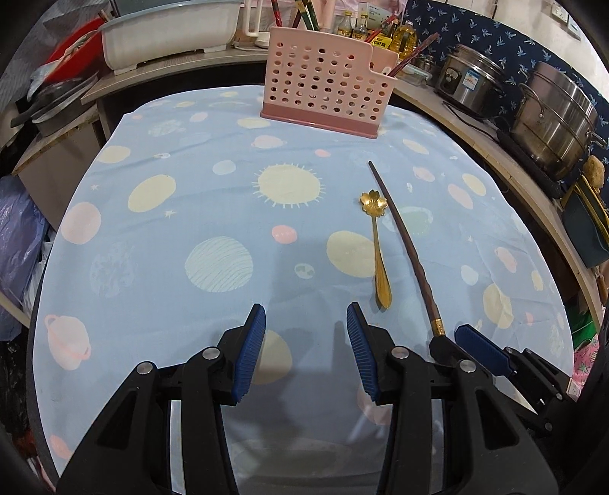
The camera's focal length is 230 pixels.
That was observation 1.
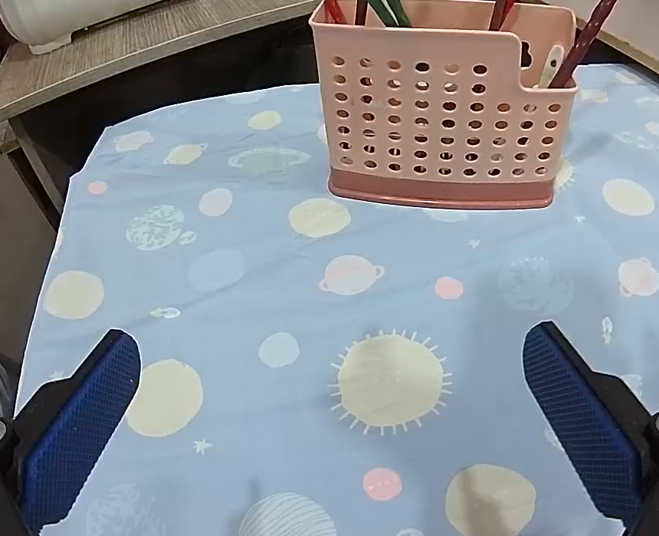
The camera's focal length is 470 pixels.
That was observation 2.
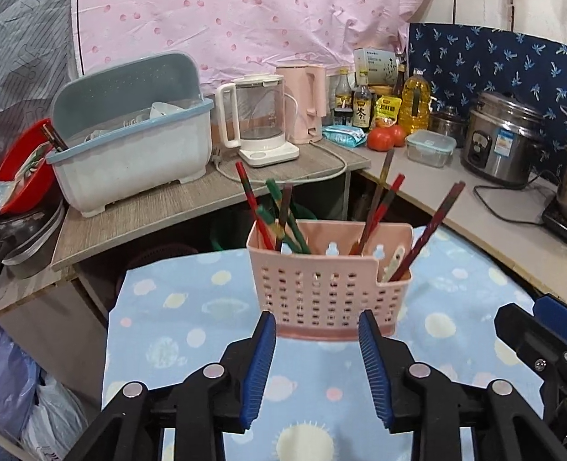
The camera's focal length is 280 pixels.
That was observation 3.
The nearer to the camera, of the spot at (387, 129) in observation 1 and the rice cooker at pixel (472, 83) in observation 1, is the spot at (387, 129) in observation 1.
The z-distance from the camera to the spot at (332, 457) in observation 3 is 0.222 meters.
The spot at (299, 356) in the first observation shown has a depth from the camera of 0.132 meters.
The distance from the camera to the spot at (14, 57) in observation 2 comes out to 0.563 meters.
